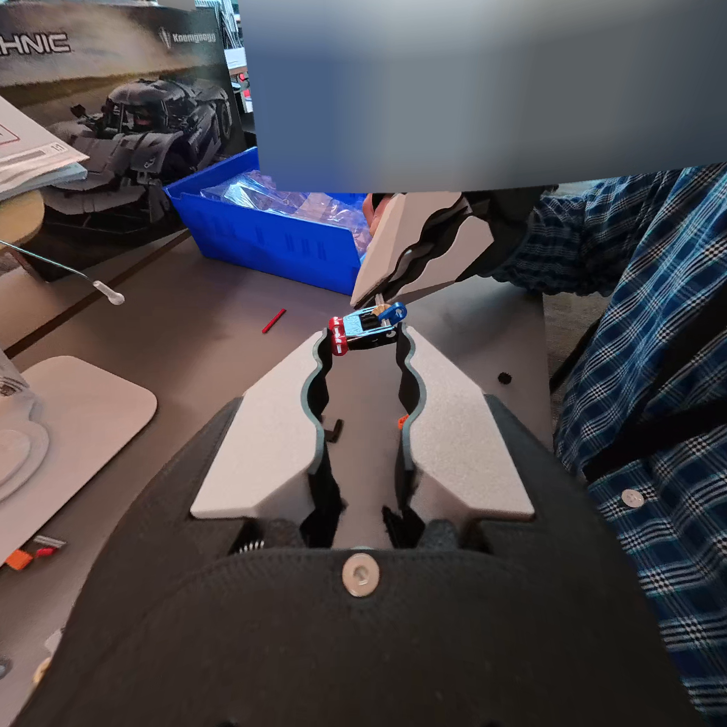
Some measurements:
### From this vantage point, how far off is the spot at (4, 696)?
Roughly 17.8 centimeters from the viewpoint.

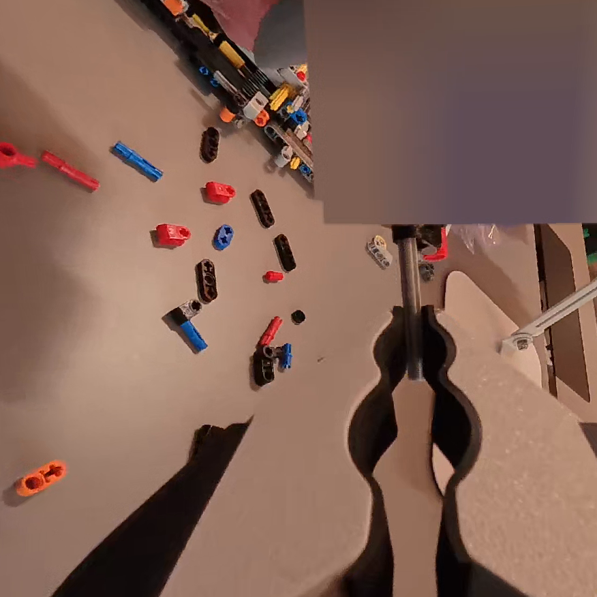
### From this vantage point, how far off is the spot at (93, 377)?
Roughly 25.6 centimeters from the viewpoint.

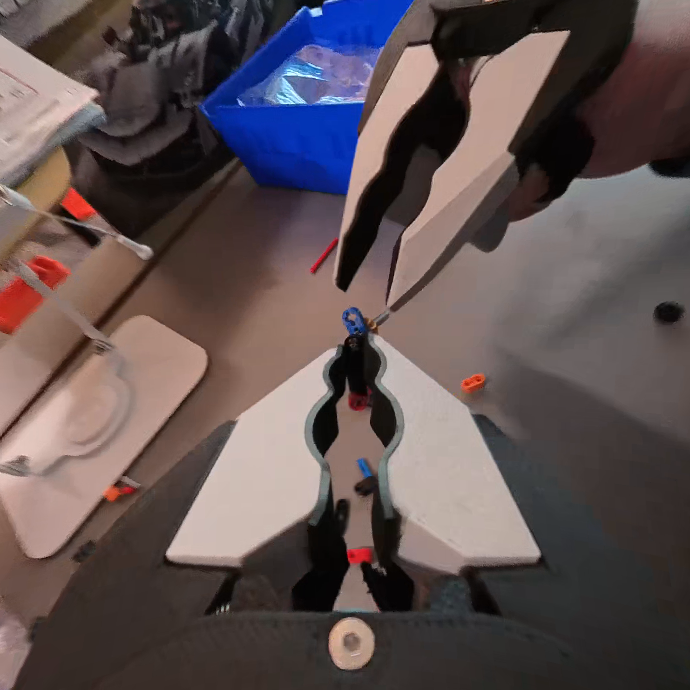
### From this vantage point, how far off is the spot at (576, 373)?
Roughly 23.6 centimeters from the viewpoint.

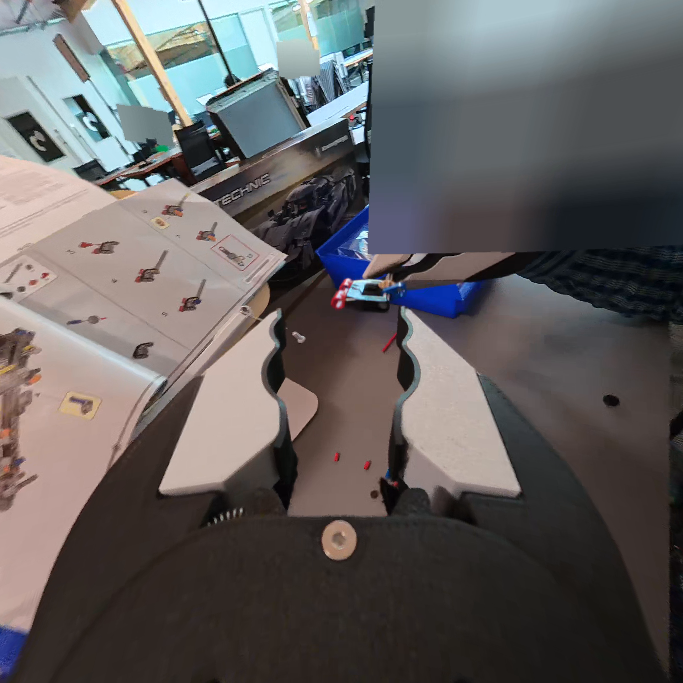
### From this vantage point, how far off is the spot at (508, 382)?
Roughly 38.0 centimeters from the viewpoint.

